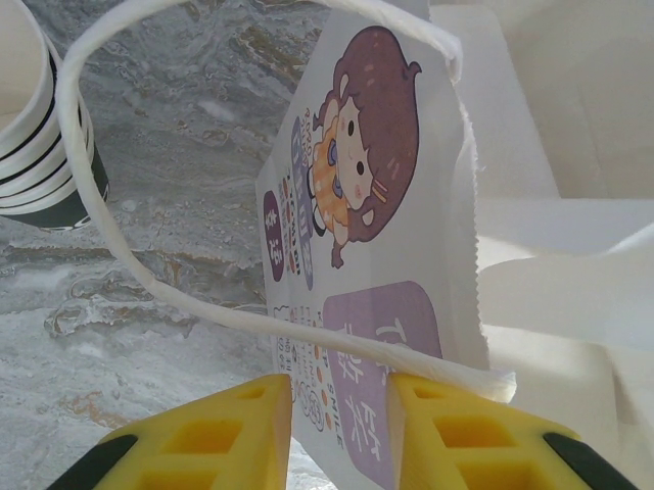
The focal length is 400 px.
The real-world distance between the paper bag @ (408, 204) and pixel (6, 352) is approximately 31.7 cm.
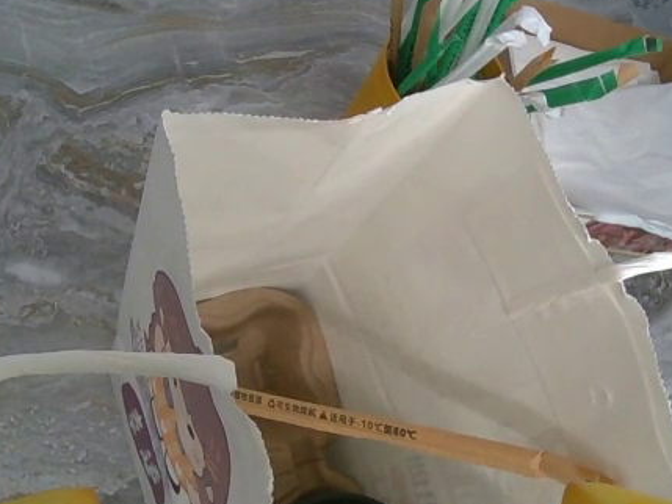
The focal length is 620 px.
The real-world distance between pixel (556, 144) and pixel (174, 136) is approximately 46.8 cm.
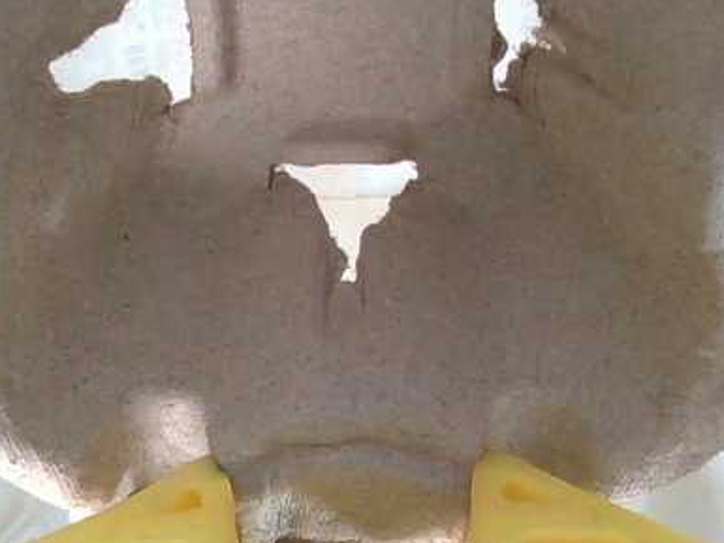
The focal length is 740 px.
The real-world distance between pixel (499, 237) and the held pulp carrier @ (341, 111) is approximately 3.0 cm.
